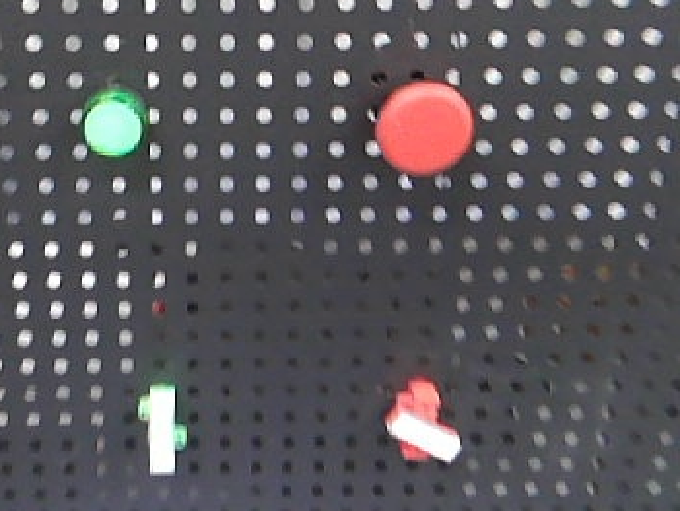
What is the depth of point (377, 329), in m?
0.462
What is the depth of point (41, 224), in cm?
43.6
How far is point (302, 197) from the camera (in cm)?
43.3
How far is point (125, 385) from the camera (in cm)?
47.6
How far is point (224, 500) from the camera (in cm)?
51.1
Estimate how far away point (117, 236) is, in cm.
44.0
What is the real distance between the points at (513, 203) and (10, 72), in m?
0.228
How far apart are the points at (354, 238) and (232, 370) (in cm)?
9.0
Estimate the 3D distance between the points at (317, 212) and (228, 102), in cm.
6.6
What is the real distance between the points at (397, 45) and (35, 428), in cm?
25.4
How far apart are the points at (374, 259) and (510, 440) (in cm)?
13.3
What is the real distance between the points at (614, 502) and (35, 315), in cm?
32.1
